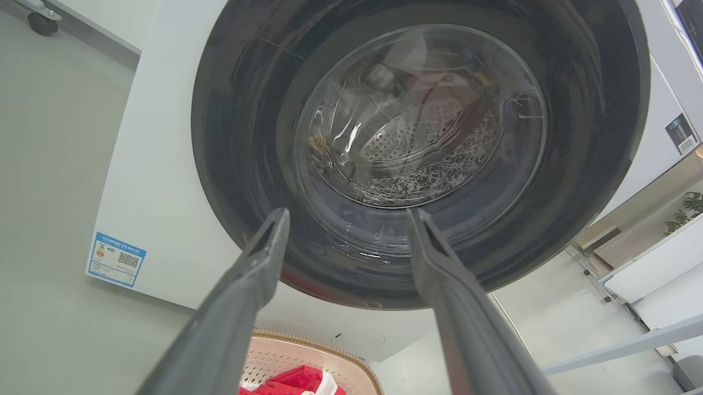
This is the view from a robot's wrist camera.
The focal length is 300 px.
**Quick check: how far is the spot at pixel (562, 229) from the spot at pixel (498, 267)?
[1] 3.8 in
[2] 5.7 in**
[1] 3.8 in

**Distance of the spot at pixel (503, 84) from the lens?
[1] 31.9 in
[2] 12.7 in
[3] 50.5 in
[4] 20.1 in**
[2] 12.7 in

**From the camera, how far is the spot at pixel (498, 267)?
[1] 16.9 in
[2] 27.3 in**
[1] 16.9 in

**Distance of the spot at pixel (334, 307) from the lens?
[1] 11.3 in
[2] 21.4 in**
[2] 21.4 in

**Say how much deeper the spot at pixel (562, 229) sits than the spot at pixel (198, 8).
[1] 5.8 in
[2] 8.7 in**
[1] 5.8 in

**Which lies at the greater depth: the spot at pixel (347, 28) or the spot at pixel (43, 52)?
[1] the spot at pixel (43, 52)
[2] the spot at pixel (347, 28)**
[1] the spot at pixel (43, 52)

**Straight-line distance, the spot at pixel (503, 84) to the spot at pixel (347, 28)?
[1] 7.1 in
[2] 14.0 in**
[1] 7.1 in

